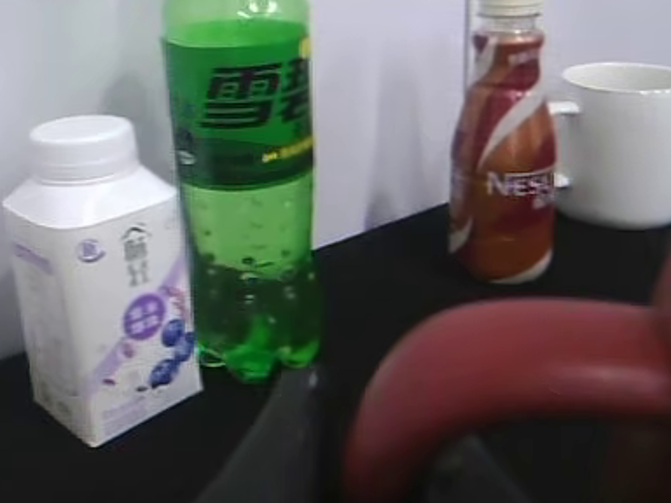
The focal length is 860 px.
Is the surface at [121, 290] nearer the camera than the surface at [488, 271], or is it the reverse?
Comparing the surface at [121, 290] with the surface at [488, 271], the nearer to the camera is the surface at [121, 290].

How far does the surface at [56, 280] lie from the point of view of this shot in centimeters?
Looking through the camera, the surface at [56, 280] is about 32.6cm away.

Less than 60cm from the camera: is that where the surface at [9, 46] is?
yes

